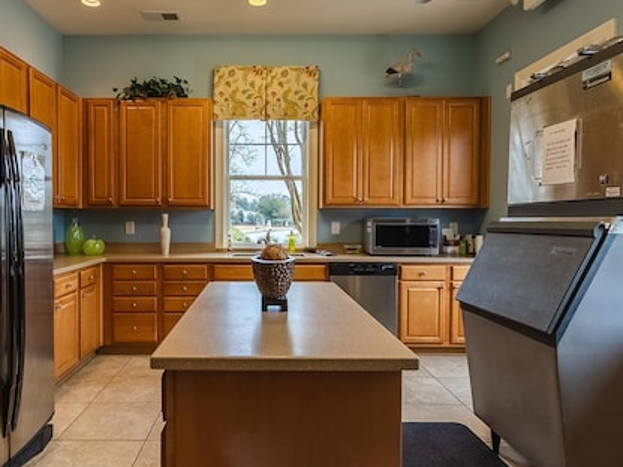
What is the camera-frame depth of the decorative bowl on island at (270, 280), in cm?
175.0
